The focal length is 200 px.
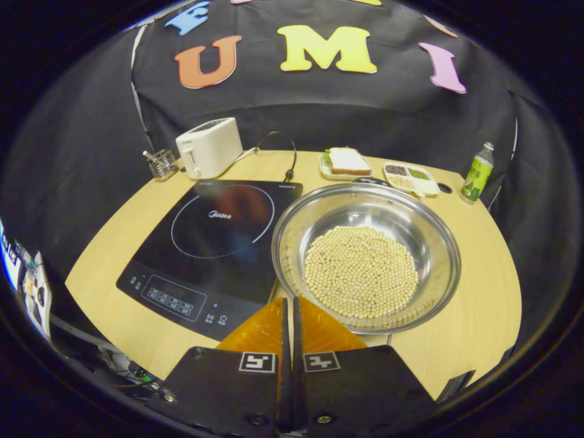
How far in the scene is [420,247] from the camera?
280 millimetres

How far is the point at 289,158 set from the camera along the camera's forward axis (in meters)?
0.627

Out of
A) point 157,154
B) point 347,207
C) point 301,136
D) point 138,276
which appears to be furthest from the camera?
point 301,136

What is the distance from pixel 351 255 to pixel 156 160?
0.647m

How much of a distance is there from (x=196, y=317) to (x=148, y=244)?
193 mm

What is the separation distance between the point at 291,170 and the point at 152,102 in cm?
79.8

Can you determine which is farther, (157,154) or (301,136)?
(301,136)

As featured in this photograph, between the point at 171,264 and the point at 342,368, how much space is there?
29.2cm

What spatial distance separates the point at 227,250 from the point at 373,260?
9.07 inches

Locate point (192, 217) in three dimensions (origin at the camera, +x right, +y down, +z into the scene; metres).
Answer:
(-0.190, -0.004, 0.342)

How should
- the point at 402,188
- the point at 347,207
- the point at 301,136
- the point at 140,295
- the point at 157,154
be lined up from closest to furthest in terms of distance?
1. the point at 140,295
2. the point at 347,207
3. the point at 402,188
4. the point at 157,154
5. the point at 301,136

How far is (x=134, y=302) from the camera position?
240mm

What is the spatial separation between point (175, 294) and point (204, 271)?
0.060 meters

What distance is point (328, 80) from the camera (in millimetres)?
549

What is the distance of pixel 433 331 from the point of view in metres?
0.191

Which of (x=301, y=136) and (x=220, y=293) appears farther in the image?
(x=301, y=136)

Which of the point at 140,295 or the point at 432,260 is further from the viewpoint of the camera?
the point at 432,260

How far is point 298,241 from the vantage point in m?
0.309

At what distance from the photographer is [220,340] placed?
178mm

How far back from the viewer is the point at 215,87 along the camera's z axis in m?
0.592

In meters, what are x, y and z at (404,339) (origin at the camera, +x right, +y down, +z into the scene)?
(0.164, 0.194, 0.195)

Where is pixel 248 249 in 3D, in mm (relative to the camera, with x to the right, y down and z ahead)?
(-65, 52, 284)

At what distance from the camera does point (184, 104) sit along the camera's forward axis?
2.029ft
